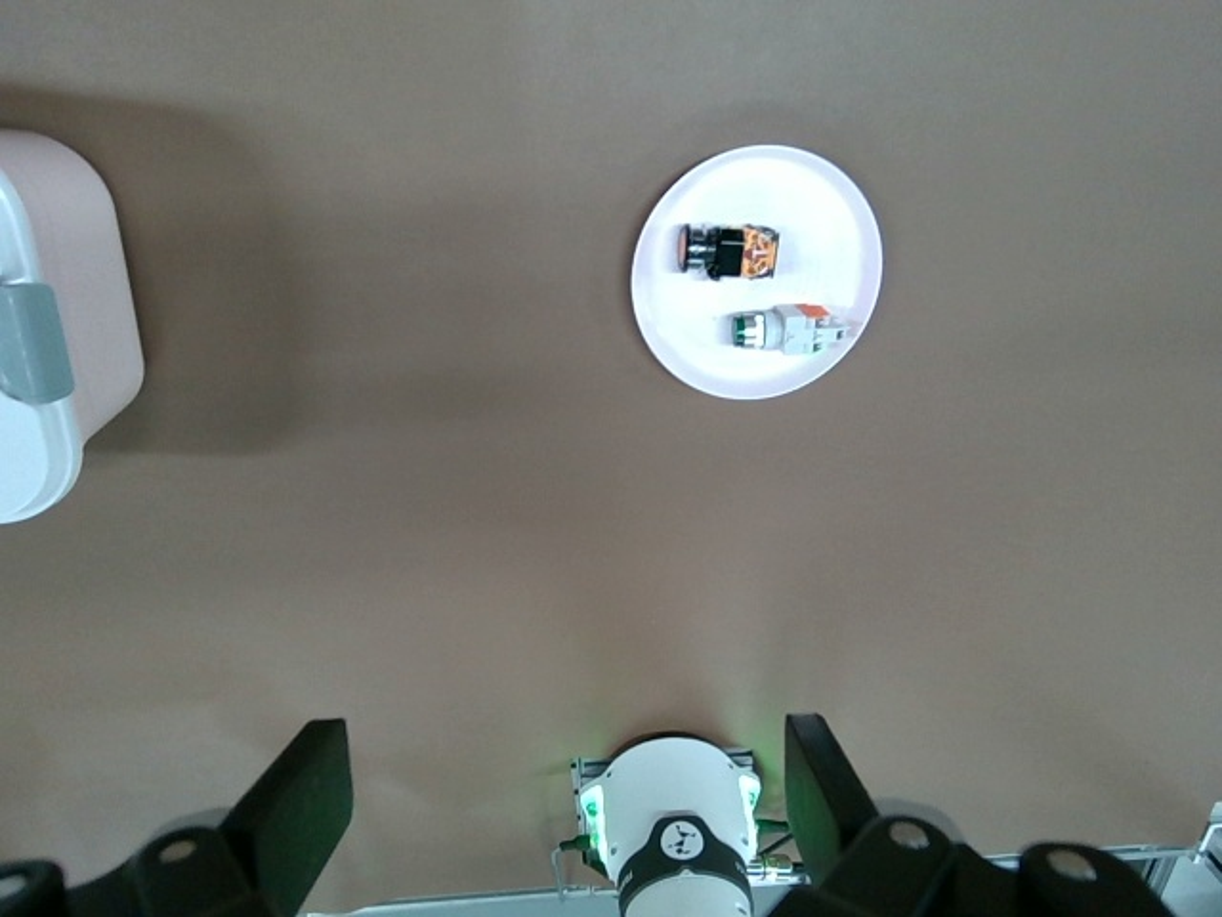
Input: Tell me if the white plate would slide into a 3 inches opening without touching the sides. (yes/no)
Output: no
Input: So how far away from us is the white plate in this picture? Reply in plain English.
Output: It's roughly 20.6 inches from the lens.
